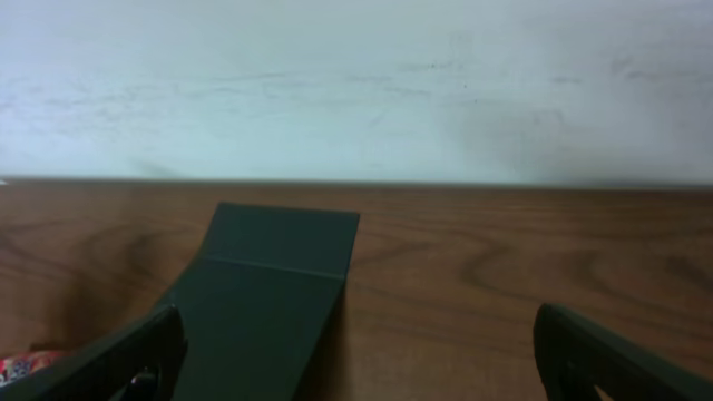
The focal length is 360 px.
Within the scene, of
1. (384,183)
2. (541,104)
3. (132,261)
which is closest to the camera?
(541,104)

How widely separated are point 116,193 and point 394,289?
0.467m

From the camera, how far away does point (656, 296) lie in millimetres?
294

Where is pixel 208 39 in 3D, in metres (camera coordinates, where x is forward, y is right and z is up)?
(0.312, -0.125, 0.138)

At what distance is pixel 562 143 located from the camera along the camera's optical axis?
1.054ft

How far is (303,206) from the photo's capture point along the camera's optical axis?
1.450ft

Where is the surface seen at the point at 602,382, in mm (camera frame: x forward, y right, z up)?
(68, 47, -35)

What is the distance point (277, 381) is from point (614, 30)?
355 mm

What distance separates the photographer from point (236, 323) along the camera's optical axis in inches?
13.98

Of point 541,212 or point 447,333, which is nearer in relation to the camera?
point 447,333

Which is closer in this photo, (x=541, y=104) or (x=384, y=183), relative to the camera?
(x=541, y=104)

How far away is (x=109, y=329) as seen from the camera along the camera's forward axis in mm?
440

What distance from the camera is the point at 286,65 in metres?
0.316

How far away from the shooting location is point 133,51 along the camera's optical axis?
1.126ft

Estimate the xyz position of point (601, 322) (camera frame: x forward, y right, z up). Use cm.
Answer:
(29.6, 20.5, -10.3)

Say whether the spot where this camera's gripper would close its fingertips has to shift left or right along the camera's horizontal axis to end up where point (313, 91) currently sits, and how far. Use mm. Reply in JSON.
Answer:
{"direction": "left", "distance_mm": 37}

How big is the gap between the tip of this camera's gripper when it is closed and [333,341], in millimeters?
280

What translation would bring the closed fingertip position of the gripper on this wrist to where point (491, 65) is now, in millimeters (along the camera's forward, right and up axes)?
(179, 106, 136)

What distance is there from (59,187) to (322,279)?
531 mm

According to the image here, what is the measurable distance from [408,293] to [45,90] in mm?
483

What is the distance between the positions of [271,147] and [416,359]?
27.3 centimetres

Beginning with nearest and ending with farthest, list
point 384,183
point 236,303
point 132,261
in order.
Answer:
point 236,303 < point 384,183 < point 132,261

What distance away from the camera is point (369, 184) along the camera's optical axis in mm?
431

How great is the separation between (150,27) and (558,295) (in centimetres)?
42.8

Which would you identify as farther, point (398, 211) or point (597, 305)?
point (398, 211)

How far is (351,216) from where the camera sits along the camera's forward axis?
0.415 m

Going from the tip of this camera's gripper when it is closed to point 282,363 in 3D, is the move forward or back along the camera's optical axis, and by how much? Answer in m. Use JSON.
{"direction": "forward", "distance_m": 0.215}
